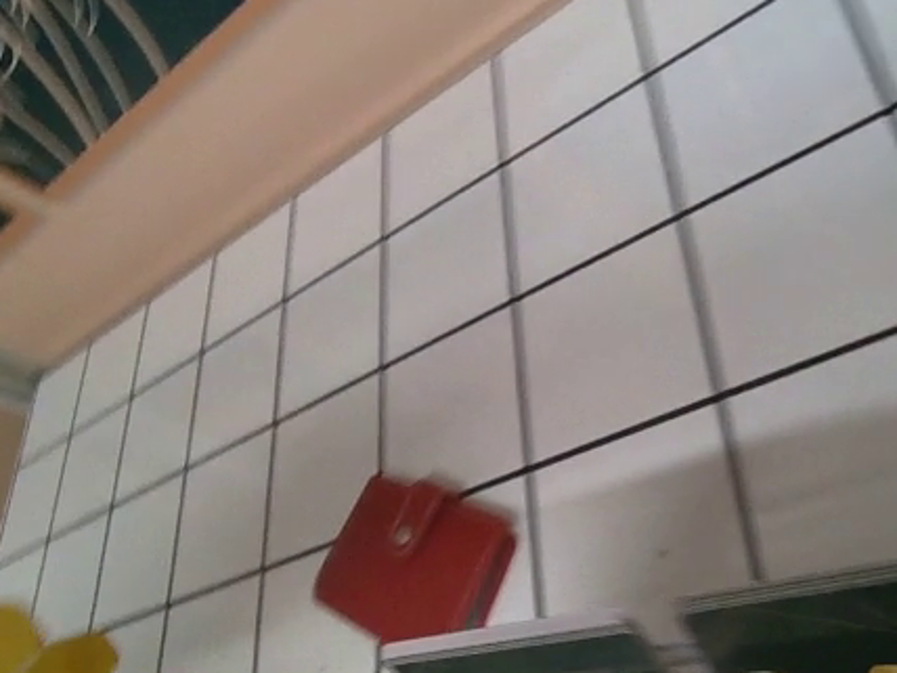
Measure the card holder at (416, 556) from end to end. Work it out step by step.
Real size ≈ 7.9 cm
Edges: (383, 641), (449, 487)
Apparent size = √((449 − 383)² + (641 − 487)²) = 168 px
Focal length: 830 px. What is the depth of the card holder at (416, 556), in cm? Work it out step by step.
Depth = focal length × real size ÷ apparent size = 830 × 7.9 ÷ 168 = 39.0 cm
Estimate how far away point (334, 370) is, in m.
0.524
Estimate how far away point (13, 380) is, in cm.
87.7
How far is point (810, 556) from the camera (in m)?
0.299
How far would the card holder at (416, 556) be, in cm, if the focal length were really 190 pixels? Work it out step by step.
Depth = focal length × real size ÷ apparent size = 190 × 7.9 ÷ 168 = 8.9 cm
